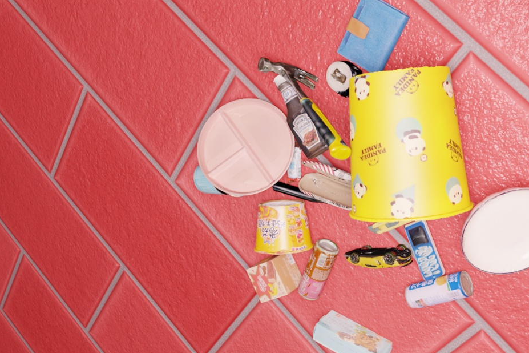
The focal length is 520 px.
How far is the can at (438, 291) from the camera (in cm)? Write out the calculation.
Endpoints: (405, 298), (472, 282)
Physical span ~ 14.3 cm
Apparent span = sqrt((472 - 405)**2 + (298 - 282)**2) = 69 px
Depth = focal length * physical span / apparent span = 520 * 14.3 / 69 = 107.8 cm
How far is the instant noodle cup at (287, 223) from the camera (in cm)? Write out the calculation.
Endpoints: (255, 244), (312, 244)
Physical span ~ 13.3 cm
Apparent span = 312 - 255 = 57 px
Depth = focal length * physical span / apparent span = 520 * 13.3 / 57 = 121.3 cm
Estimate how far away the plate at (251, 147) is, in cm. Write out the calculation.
Endpoints: (197, 147), (294, 147)
Physical span ~ 22.3 cm
Apparent span = 294 - 197 = 97 px
Depth = focal length * physical span / apparent span = 520 * 22.3 / 97 = 119.5 cm
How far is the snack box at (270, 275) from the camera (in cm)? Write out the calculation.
Endpoints: (253, 287), (297, 267)
Physical span ~ 12.0 cm
Apparent span = sqrt((297 - 253)**2 + (287 - 267)**2) = 48 px
Depth = focal length * physical span / apparent span = 520 * 12.0 / 48 = 130.0 cm
